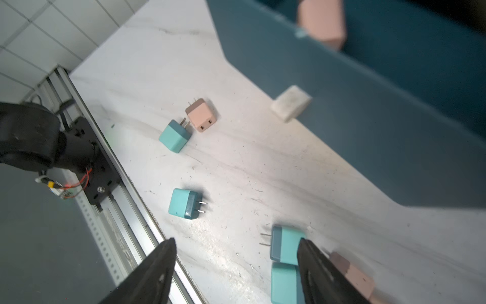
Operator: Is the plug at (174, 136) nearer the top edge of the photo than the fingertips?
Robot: yes
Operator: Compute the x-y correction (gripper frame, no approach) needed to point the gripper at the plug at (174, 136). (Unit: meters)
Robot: 0.12 meters left / 0.03 meters down
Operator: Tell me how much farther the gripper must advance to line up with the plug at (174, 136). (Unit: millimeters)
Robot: ~227 millimeters
